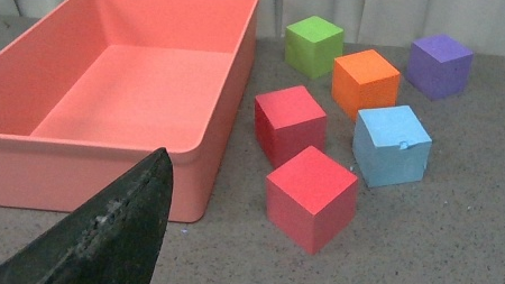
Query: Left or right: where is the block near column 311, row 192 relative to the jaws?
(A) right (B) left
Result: B
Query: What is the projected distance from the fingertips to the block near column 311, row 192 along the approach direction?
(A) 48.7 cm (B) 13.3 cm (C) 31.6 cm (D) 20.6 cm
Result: D
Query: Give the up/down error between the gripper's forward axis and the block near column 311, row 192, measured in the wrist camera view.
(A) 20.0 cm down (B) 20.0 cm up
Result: A
